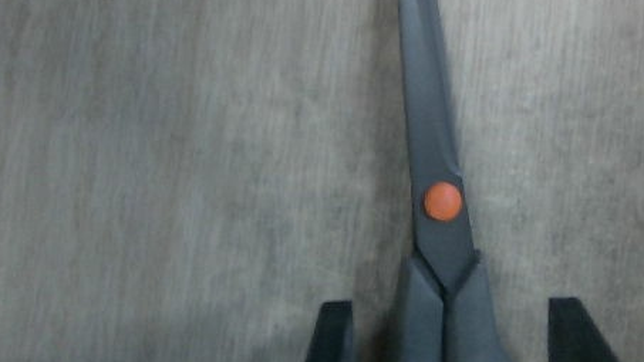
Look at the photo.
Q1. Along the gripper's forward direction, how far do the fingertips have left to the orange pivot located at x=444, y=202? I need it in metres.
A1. approximately 0.016 m

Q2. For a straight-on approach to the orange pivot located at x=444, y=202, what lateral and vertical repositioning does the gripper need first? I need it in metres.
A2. left 0.001 m, up 0.029 m

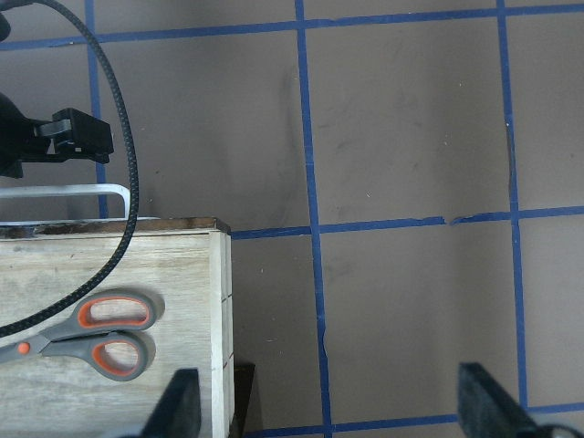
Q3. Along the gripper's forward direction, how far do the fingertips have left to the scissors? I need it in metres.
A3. approximately 0.202 m

